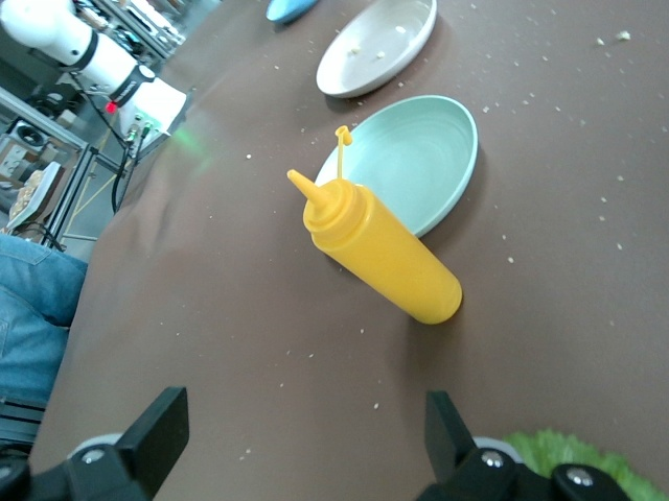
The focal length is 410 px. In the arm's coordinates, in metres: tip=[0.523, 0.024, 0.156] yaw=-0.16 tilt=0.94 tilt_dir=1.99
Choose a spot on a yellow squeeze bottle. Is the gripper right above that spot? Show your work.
Yellow squeeze bottle: pixel (353, 229)
Spot straight below the gripper: (464, 452)
Gap right in the picture ≈ 0.011 m (measured in the arm's xy plane; from this camera angle, the point appears left of the landing spot)
Gap up in the picture ≈ 0.098 m
Picture right, in the arm's axes = (cos(yaw), sin(yaw)) = (cos(-0.16), sin(-0.16)) = (0.987, -0.159)
Picture up, in the arm's axes = (-sin(yaw), cos(yaw)) = (0.159, 0.987)
Move = gap right × picture right + gap up × picture up = 0.011 × (0.987, -0.159) + 0.098 × (0.159, 0.987) = (0.026, 0.095) m
Goal = tip + move = (0.523, 0.024) + (0.026, 0.095) = (0.549, 0.119) m
Distance to move = √(0.026² + 0.095²) = 0.098 m
Lined up (within 0.02 m)? 0.098 ≥ 0.02, so no
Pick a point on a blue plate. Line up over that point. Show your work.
Blue plate: pixel (412, 151)
Spot straight below the gripper: (464, 452)
Gap right in the picture ≈ 0.004 m
Gap up in the picture ≈ 0.296 m
Picture right, in the arm's axes = (cos(yaw), sin(yaw)) = (cos(-0.16), sin(-0.16)) = (0.987, -0.159)
Picture up, in the arm's axes = (-sin(yaw), cos(yaw)) = (0.159, 0.987)
Move = gap right × picture right + gap up × picture up = 0.004 × (0.987, -0.159) + 0.296 × (0.159, 0.987) = (0.051, 0.292) m
Goal = tip + move = (0.523, 0.024) + (0.051, 0.292) = (0.574, 0.316) m
Distance to move = √(0.051² + 0.292²) = 0.296 m
Lined up before the move (within 0.02 m)? 0.296 ≥ 0.02, so no
